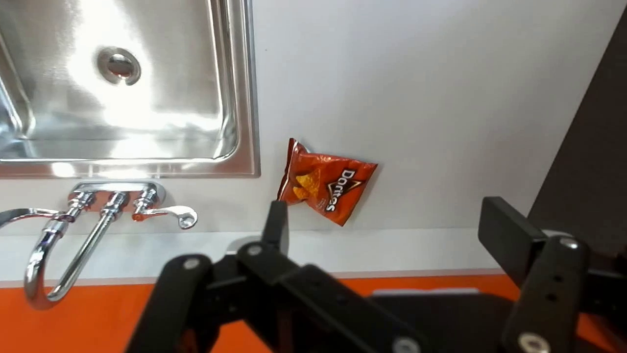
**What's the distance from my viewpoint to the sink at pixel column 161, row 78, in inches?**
24.3in

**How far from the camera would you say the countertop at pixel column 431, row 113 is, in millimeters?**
567mm

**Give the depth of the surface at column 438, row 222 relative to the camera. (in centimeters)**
69.9cm

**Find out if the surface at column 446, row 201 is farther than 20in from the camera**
yes

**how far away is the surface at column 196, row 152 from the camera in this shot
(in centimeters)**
61.1cm

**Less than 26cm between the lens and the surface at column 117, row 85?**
no

